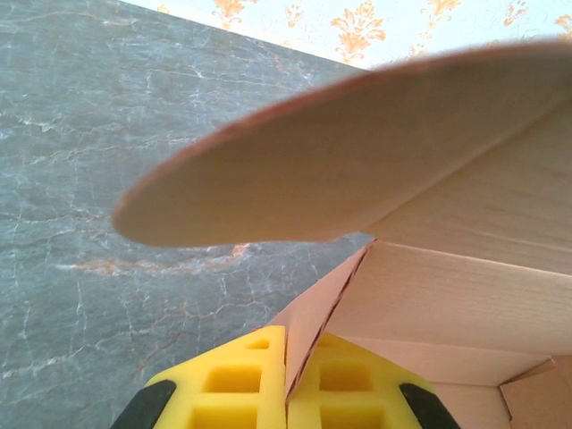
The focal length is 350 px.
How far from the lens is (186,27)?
0.376 m

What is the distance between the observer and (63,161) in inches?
9.00

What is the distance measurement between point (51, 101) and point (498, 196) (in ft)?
0.993

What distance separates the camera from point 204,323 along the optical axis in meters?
0.182

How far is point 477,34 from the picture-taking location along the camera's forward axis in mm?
366

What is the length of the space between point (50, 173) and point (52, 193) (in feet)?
0.056

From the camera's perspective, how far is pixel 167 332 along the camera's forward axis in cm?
17.6

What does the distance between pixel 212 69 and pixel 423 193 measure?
0.325 meters

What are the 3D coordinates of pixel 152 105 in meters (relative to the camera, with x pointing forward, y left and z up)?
(0.282, 0.104, 0.088)

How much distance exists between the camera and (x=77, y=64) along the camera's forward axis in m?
0.295

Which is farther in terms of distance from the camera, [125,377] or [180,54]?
[180,54]

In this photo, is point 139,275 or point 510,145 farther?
point 139,275

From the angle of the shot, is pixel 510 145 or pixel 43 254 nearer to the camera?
pixel 510 145

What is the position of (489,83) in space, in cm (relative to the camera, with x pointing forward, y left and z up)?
(3.9, -2.3, 1.5)

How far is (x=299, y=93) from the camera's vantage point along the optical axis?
1.114 feet

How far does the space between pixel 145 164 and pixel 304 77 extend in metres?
0.200

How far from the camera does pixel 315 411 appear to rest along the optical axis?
56 millimetres
